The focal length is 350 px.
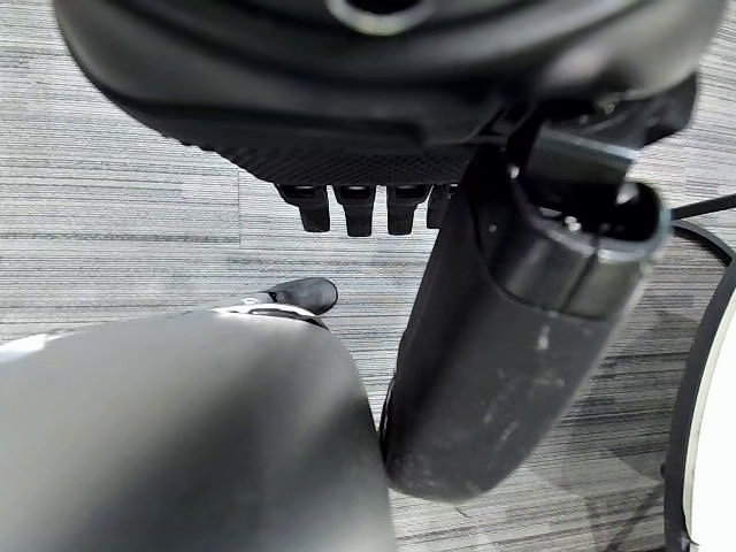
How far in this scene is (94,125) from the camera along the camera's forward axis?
54.7 centimetres

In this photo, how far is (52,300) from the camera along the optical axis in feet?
1.742

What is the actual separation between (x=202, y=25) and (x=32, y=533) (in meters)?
0.090

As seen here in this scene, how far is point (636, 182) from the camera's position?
0.168 feet

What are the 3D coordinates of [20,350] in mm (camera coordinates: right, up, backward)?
(-131, -21, -124)

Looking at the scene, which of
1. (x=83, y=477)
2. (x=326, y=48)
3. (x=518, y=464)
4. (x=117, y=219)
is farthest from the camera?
(x=117, y=219)

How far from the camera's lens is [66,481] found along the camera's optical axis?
0.086 m

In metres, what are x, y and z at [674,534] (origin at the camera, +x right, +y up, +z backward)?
(0.294, -0.248, -0.355)

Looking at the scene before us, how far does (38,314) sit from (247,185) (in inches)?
14.50

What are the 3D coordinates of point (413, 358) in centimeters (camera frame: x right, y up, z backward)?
(0.5, -1.3, -6.8)

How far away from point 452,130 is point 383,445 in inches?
2.86

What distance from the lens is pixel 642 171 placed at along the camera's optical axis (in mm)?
770

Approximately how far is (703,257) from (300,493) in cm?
104.5

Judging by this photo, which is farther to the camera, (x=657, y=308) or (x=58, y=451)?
(x=657, y=308)

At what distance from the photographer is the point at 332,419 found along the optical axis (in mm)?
91

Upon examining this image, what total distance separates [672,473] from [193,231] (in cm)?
70.8

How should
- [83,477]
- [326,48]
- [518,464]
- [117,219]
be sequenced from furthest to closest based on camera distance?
1. [117,219]
2. [83,477]
3. [518,464]
4. [326,48]

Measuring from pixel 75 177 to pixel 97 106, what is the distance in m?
0.118

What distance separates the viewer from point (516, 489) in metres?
0.696

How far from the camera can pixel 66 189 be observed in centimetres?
53.7

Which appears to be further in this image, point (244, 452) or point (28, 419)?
point (28, 419)

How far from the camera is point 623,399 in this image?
2.461 ft

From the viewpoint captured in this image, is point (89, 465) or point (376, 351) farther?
point (376, 351)
